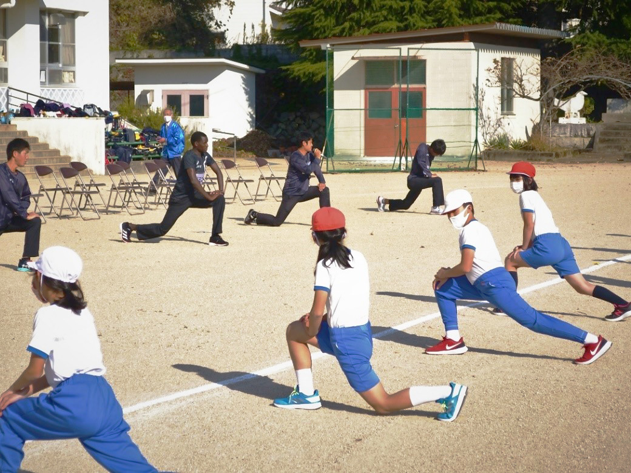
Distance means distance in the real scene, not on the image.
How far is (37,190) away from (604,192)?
12220 mm

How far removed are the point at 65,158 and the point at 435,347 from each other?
1913 centimetres

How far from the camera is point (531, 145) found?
2923cm

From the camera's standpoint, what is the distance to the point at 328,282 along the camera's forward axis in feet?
16.8

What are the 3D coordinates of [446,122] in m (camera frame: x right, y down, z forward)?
(3.99, -3.47, 27.90)

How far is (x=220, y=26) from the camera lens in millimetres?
47475

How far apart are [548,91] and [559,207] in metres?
13.3

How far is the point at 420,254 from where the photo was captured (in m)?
11.6

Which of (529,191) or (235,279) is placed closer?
(529,191)

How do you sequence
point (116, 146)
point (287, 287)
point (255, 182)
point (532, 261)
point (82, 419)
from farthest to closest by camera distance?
point (116, 146)
point (255, 182)
point (287, 287)
point (532, 261)
point (82, 419)

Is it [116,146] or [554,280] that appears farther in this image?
[116,146]

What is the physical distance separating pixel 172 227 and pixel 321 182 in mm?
2414

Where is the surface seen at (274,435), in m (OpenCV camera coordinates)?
(-0.23, 1.13, 5.21)

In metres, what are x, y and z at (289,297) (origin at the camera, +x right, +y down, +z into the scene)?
(-0.26, 0.60, 9.07)

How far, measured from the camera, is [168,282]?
9901 mm

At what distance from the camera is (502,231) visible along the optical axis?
13.5 m

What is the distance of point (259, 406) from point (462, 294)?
196 cm

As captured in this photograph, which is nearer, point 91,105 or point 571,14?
point 91,105

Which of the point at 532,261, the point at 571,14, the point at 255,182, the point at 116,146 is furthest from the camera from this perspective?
the point at 571,14

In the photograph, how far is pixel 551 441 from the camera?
16.6 feet

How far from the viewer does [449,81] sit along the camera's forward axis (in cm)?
2878

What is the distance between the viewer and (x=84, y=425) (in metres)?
3.88

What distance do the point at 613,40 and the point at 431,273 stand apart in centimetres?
2469
